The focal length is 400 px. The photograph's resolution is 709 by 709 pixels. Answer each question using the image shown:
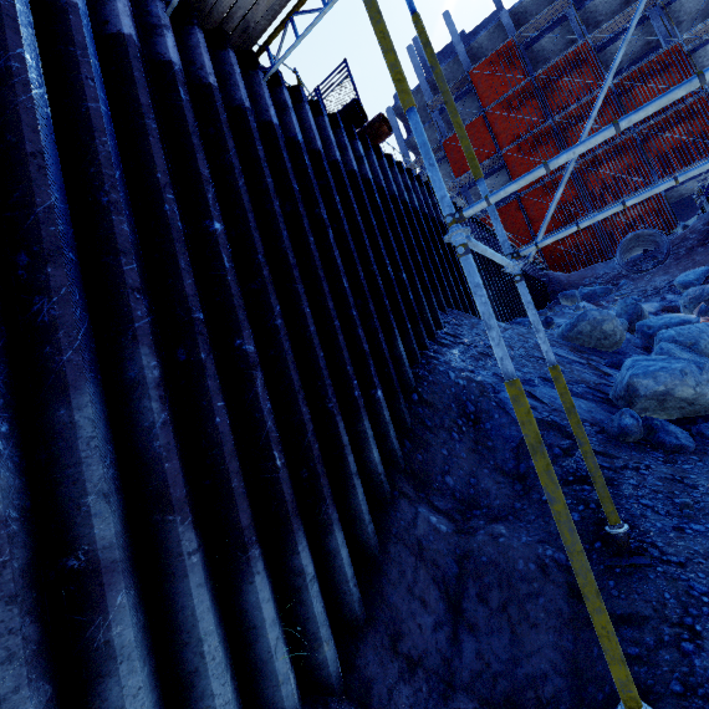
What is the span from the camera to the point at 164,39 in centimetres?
436

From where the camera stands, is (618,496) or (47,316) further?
(618,496)

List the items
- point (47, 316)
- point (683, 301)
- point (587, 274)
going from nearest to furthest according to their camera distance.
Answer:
point (47, 316), point (683, 301), point (587, 274)

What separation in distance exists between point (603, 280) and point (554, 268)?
9651 mm

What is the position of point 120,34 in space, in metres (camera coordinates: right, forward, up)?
(-2.32, 3.90, 3.17)

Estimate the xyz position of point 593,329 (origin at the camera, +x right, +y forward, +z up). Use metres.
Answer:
(5.19, 8.72, 0.56)

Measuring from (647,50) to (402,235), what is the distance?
39047 mm

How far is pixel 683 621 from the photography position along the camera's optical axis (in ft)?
9.22

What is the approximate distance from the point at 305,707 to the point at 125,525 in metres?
2.07

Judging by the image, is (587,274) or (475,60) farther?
(475,60)

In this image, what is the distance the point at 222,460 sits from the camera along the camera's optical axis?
10.5ft

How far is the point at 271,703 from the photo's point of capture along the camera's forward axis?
2904 millimetres

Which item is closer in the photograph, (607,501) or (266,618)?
(266,618)

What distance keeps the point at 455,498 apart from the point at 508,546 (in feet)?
3.06

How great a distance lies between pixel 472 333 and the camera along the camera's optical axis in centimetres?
787

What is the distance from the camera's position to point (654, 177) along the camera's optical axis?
2856 cm

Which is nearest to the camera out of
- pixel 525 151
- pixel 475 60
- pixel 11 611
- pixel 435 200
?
pixel 11 611

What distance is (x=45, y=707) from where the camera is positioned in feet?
6.60

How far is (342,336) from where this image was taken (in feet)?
16.7

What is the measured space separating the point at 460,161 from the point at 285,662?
3800cm

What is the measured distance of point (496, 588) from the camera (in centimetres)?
373

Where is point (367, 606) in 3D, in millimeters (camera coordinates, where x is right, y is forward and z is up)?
(125, 3877, -2449)

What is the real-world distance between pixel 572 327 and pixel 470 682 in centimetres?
775
